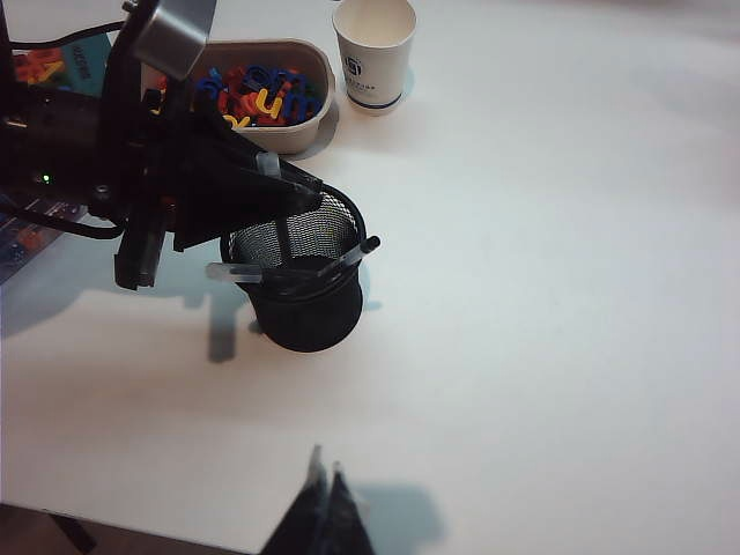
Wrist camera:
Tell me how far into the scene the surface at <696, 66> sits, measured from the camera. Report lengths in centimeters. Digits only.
54.7
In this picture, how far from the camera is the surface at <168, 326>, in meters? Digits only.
0.404
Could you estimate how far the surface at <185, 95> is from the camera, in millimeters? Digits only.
282
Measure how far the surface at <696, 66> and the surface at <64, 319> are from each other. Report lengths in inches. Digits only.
25.2
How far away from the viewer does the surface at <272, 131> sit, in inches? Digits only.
17.1
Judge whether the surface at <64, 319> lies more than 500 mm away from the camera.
No
